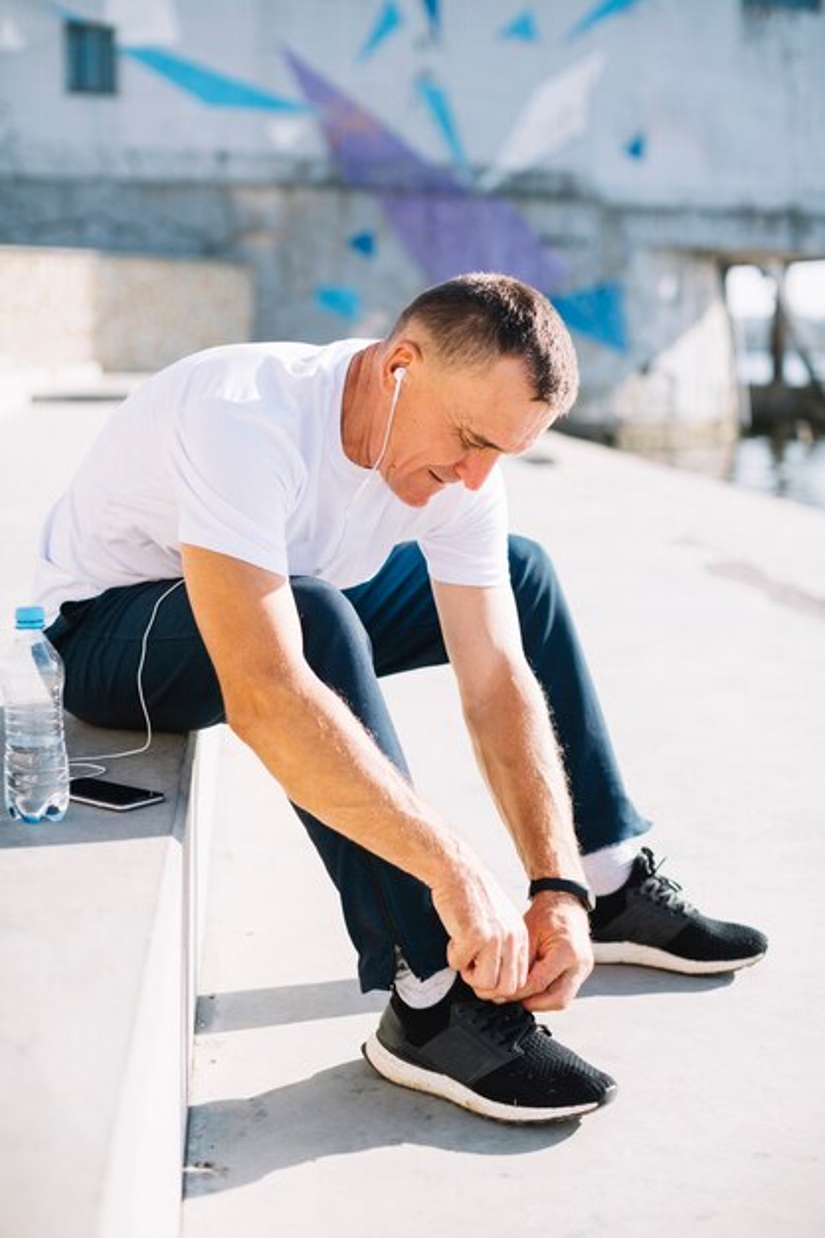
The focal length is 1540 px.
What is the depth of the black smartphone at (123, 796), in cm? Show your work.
Edge pixels: (70, 780), (165, 801)
Actual span across the view: about 12.2 cm
Span in pixels = sqrt((165 - 70)^2 + (801 - 780)^2) = 97 px
Depth = focal length * actual span / span in pixels = 1540 * 12.2 / 97 = 193.7 cm
